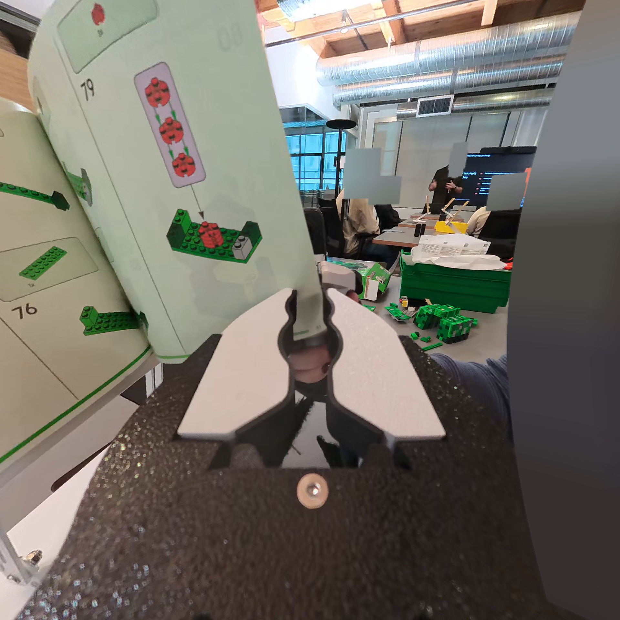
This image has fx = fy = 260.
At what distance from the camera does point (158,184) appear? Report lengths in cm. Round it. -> Roughly 14 cm.
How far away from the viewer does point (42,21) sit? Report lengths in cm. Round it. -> Roughly 13 cm.
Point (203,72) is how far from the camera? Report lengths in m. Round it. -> Roughly 0.11 m.
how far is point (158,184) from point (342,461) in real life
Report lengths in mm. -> Roughly 328 mm.
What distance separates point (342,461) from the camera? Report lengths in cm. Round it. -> Roughly 31 cm.
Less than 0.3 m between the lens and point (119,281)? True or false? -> True.
